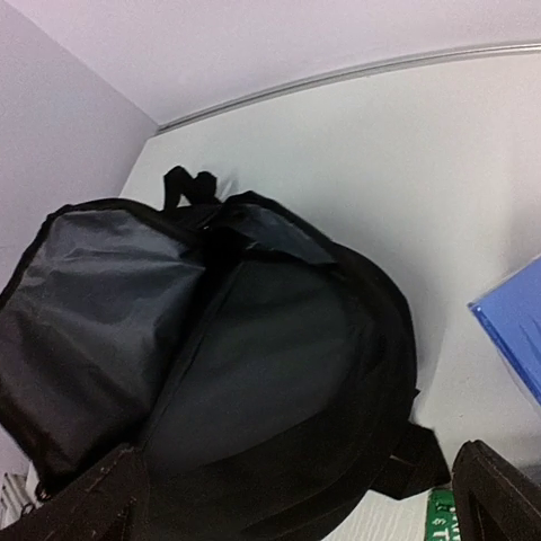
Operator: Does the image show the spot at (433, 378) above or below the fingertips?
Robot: above
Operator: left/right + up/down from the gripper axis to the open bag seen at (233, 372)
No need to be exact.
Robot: left: 0.06 meters / down: 0.12 meters
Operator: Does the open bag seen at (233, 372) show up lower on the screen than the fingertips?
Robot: no
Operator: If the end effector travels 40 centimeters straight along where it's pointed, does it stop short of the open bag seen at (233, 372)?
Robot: no
